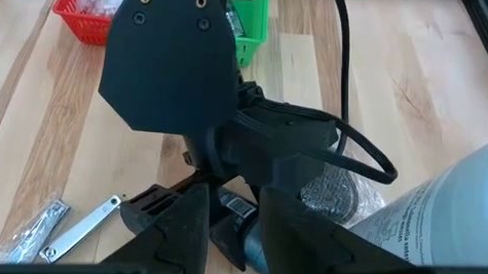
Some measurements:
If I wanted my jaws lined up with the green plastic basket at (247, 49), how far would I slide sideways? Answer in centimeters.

4 cm right.

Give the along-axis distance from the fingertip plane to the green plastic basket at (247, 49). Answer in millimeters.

About 281 mm, forward only.

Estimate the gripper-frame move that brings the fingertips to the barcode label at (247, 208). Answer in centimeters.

It's 3 cm right, 10 cm down and 15 cm forward.

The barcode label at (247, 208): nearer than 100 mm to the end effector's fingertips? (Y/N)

N.

